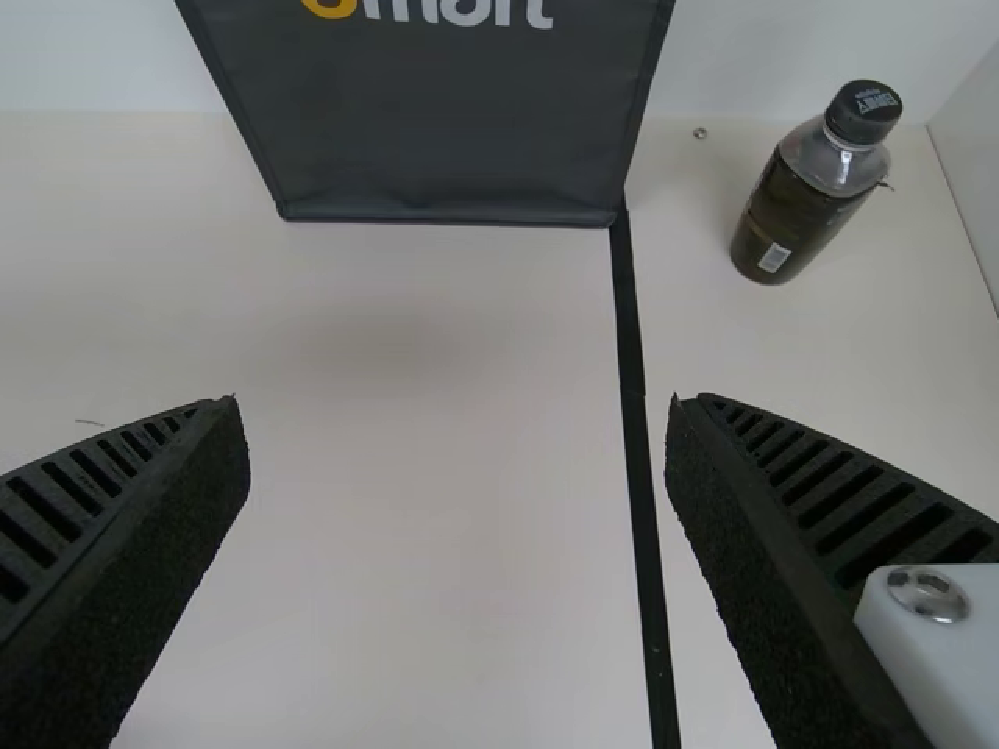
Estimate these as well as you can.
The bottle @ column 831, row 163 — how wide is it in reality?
6.9 centimeters
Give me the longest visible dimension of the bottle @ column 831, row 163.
16.4 centimeters
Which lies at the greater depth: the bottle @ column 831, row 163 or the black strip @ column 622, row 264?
the black strip
